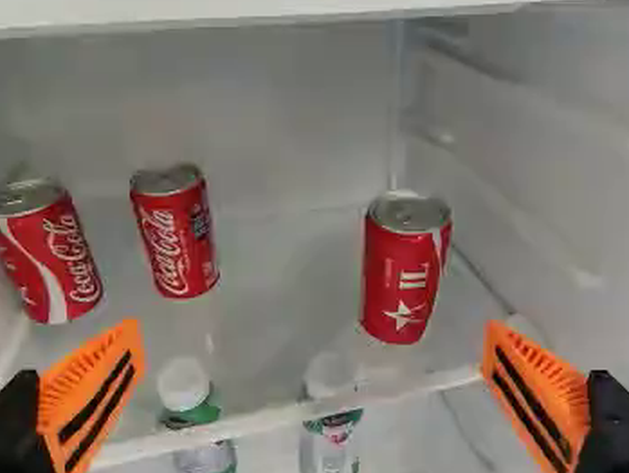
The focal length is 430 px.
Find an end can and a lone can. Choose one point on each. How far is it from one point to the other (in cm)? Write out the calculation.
End can: at (44, 251), depth ~ 30.5 cm
Lone can: at (408, 268), depth ~ 27.9 cm
Offset across the image ~ 25.3 cm
Depth offset = 30.5 - 27.9 = 2.6 cm
Straight-line distance = sqrt(offset across the image**2 + depth offset**2) = sqrt(25.3**2 + 2.6**2) = 25.4 cm
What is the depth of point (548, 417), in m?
0.13
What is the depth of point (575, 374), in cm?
13.9
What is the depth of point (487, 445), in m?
0.41
